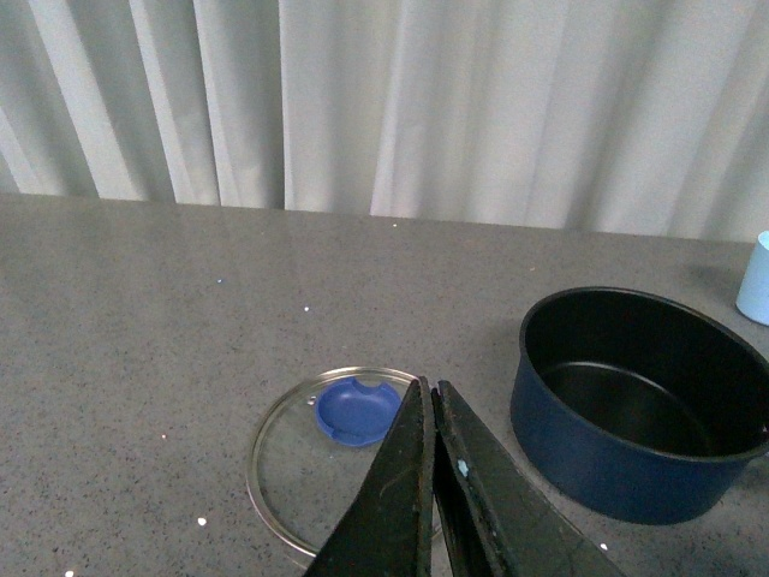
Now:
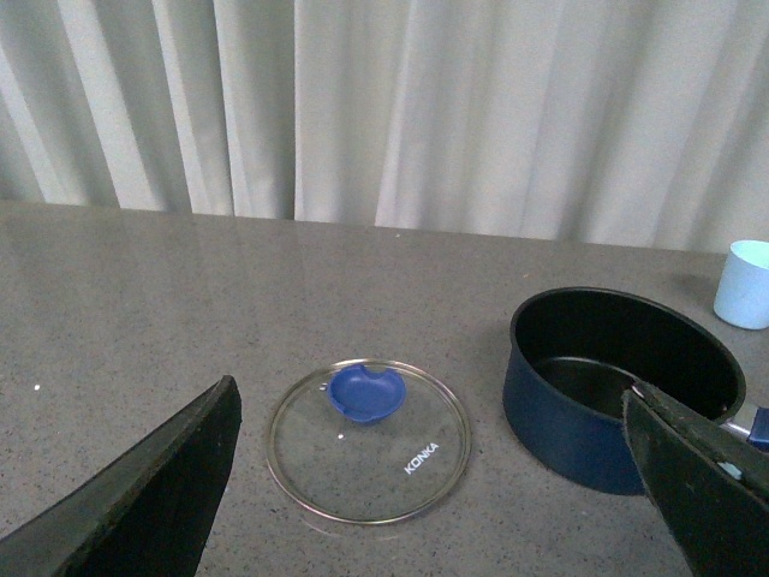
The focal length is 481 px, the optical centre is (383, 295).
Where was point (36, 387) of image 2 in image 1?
out of view
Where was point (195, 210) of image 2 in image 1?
[178, 200]
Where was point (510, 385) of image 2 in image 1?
[518, 398]
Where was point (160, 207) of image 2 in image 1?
[141, 196]
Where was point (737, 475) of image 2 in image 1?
on the gripper
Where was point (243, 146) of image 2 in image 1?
[227, 130]
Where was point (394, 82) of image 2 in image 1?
[389, 59]
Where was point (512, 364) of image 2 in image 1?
[521, 374]
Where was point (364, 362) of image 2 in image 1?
[357, 371]
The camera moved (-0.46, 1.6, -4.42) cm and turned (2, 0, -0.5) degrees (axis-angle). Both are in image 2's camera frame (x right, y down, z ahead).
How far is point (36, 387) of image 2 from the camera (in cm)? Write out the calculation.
Same point in image 1: out of view, so can't triangulate
Depth by eye ~ 44.3 cm
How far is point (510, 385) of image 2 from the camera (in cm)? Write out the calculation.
Same point in image 1: (518, 398)
Lens distortion: small
Corrected for the turn = (518, 398) rotated by (-2, 0, 0.5) degrees = (518, 417)
Disparity in y = 417 - 385 = 32 px
Pixels from centre = 417 - 295 = 122 px
Depth = (focal length * move down - pixels from centre * move ahead) / disparity = (481 * 1.6 - 122 * (-4.42)) / 32 = (769.6 - (-539.24)) / 32 = 1308.84 / 32 = 40.9 cm
